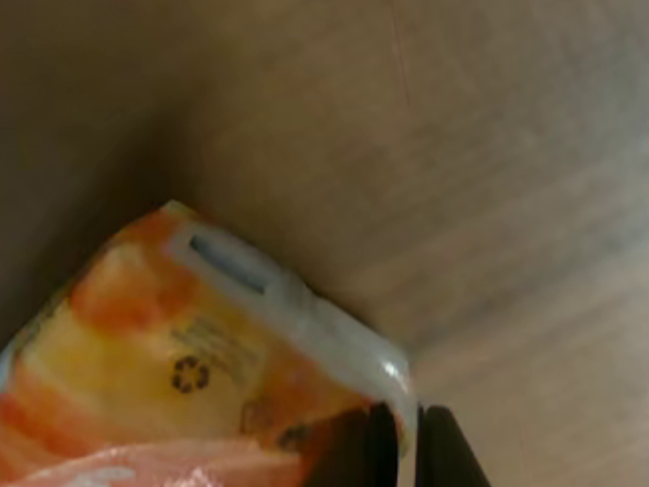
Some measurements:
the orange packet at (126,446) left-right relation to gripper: Left.
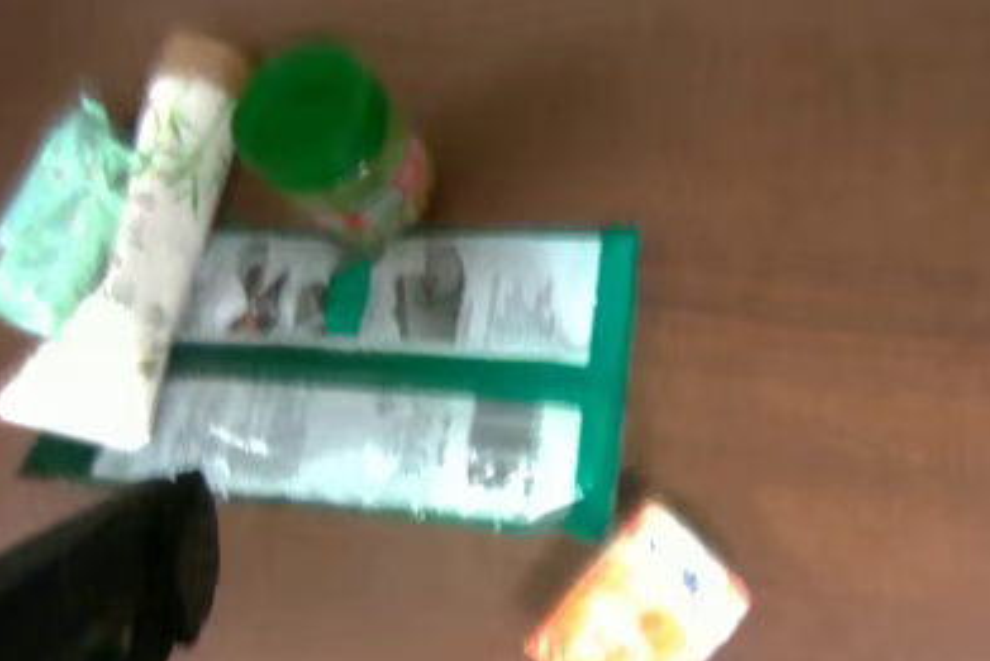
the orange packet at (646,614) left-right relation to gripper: Right.
